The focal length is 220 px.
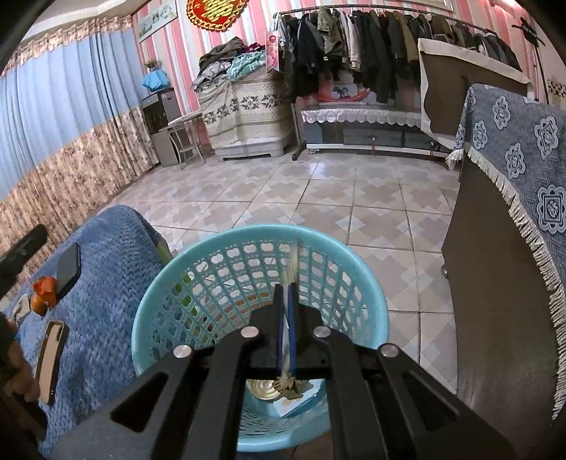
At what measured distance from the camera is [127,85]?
1.799m

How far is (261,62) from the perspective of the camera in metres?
1.357

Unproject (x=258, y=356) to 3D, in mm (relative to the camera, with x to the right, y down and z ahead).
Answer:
(-9, 44, 68)

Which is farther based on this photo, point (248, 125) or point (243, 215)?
point (248, 125)

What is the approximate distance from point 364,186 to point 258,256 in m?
1.180

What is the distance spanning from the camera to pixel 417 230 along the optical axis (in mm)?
917

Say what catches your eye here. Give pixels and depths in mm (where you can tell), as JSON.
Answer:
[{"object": "patterned blue cloth", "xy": [513, 170]}, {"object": "printed snack bag", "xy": [293, 262]}, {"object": "clothes rack", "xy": [371, 42]}, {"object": "light blue plastic basket", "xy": [198, 283], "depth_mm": 275}, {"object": "tin lid", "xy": [260, 389], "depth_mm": 304}]

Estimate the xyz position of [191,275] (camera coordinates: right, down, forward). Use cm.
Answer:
(-12.5, 5.8, 27.4)

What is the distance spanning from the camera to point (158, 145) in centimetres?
239.2

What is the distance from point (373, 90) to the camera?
129.2 centimetres

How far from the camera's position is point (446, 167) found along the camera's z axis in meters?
1.366

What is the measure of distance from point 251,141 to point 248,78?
59.7 cm

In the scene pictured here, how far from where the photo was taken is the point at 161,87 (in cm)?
197.1

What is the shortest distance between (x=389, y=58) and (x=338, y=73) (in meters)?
0.620

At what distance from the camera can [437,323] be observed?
0.561 meters

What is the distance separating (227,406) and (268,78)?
6.276ft

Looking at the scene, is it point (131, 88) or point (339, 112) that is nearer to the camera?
point (339, 112)

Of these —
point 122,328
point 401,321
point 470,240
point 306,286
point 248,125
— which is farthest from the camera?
point 248,125
